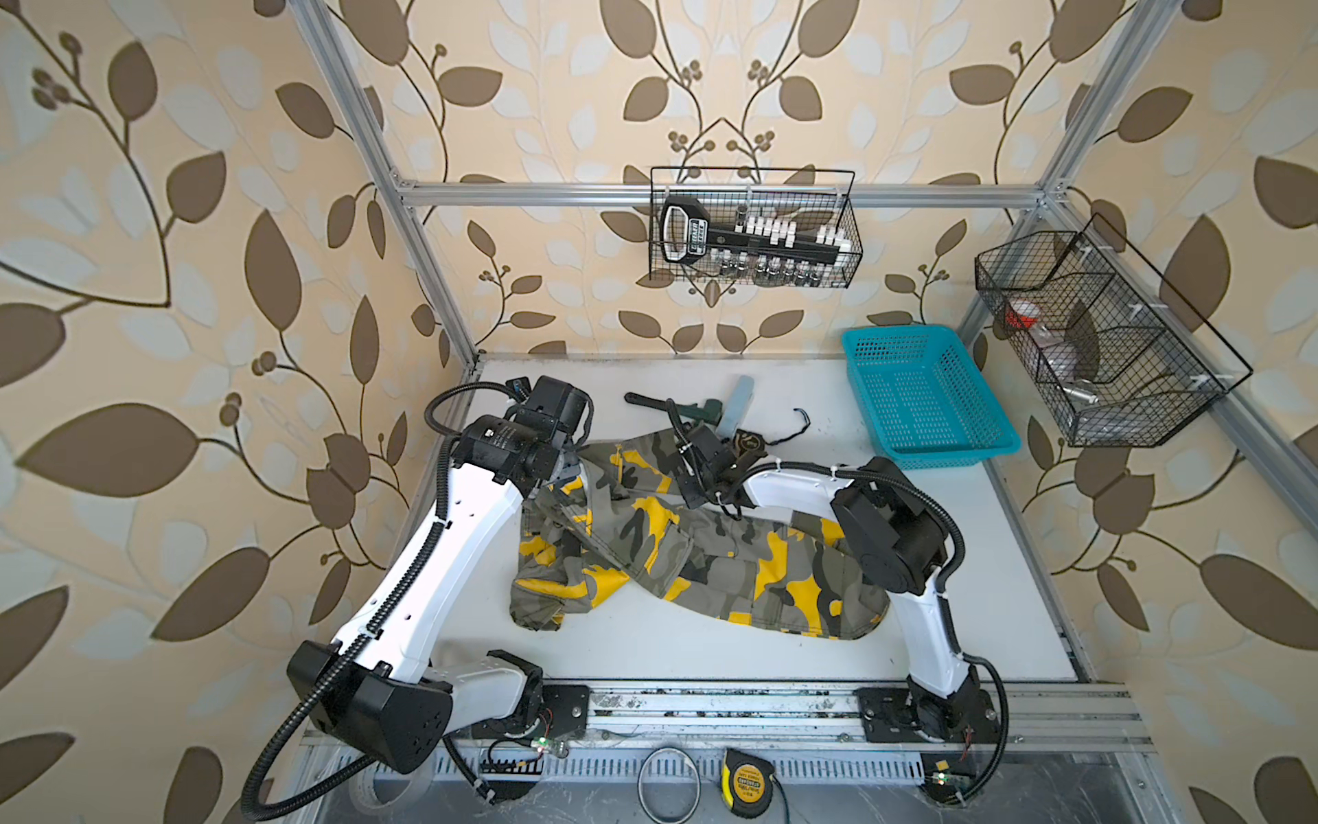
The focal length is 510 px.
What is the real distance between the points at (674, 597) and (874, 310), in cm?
77.6
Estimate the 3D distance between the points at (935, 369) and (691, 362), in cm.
56.9
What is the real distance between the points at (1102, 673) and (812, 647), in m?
0.486
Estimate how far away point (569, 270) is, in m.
1.074
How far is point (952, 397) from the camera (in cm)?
112.7
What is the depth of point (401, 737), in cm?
39.5
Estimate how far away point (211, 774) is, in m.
0.608
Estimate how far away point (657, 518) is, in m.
0.870
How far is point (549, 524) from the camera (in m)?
0.875
